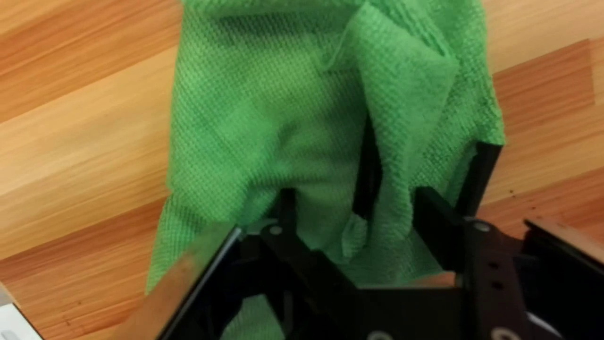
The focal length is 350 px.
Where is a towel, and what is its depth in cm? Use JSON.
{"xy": [294, 66], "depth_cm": 14.4}
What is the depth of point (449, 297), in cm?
9.0
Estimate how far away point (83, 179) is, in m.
0.167
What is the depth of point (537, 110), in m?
0.153
